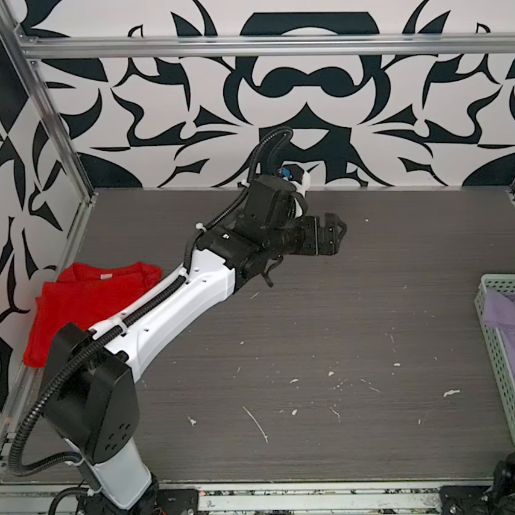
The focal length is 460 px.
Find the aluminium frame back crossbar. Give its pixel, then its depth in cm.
(35, 49), 95.3 cm
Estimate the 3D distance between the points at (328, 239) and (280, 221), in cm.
11.5
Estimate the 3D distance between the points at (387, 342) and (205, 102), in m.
0.69
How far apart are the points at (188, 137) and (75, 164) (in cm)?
30.7
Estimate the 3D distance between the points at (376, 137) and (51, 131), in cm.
79.8
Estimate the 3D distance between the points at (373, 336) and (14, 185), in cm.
82.2
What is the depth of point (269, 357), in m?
0.94
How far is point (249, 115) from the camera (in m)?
1.11
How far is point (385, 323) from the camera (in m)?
0.98
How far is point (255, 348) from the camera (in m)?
0.95
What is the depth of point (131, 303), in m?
0.51
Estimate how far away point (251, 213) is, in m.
0.63
